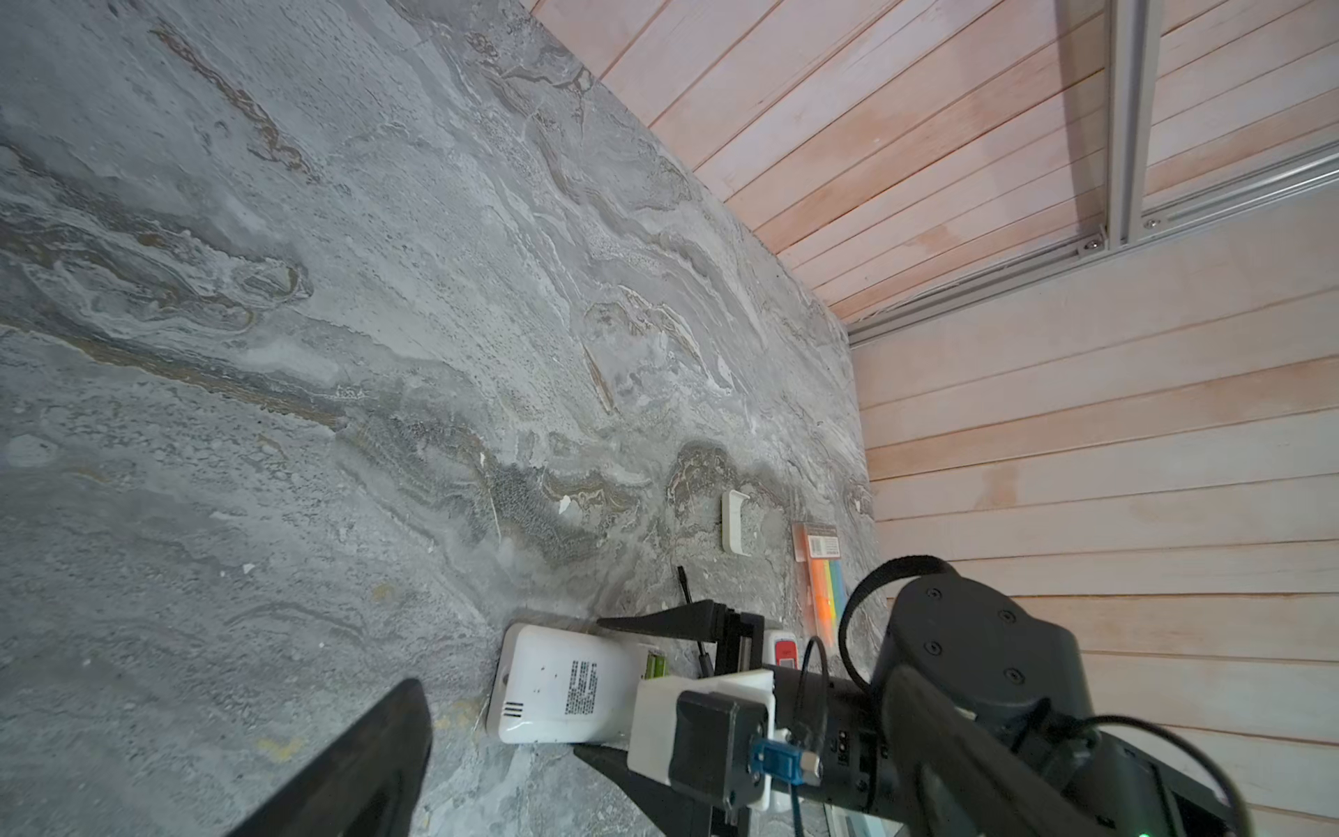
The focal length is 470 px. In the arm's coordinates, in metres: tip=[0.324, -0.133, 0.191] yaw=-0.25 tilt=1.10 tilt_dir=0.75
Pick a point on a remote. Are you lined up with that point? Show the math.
Remote: at (559, 688)
Where the gripper would land, going straight down: (355, 666)
Error right in the picture: about 0.100 m
Error up in the picture: about -0.015 m
Picture right, in the arm's axes = (cos(yaw), sin(yaw)) = (cos(-0.25), sin(-0.25)) = (0.969, -0.247)
Picture up, in the arm's axes = (-sin(yaw), cos(yaw)) = (0.247, 0.969)
Move = error right * picture right + error up * picture up = 0.100 * (0.969, -0.247) + (-0.015) * (0.247, 0.969) = (0.093, -0.039) m
Target = tip + move = (0.324, -0.133) + (0.093, -0.039) = (0.417, -0.172) m
Length of the move = sqrt(0.093^2 + (-0.039)^2) = 0.101 m
Lined up (within 0.02 m)? 0.101 >= 0.02, so no
